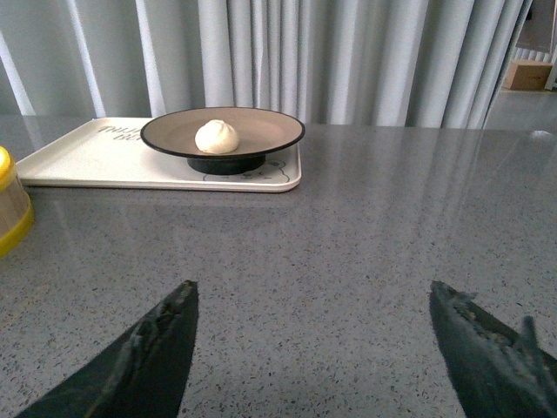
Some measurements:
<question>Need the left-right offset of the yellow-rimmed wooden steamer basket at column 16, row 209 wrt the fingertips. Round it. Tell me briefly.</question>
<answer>Just about 26 cm to the left.</answer>
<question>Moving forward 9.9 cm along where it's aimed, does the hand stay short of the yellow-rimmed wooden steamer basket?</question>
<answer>Yep</answer>
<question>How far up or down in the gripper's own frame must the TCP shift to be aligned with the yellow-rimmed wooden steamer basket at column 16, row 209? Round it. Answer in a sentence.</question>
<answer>Move the gripper 9 cm down.</answer>
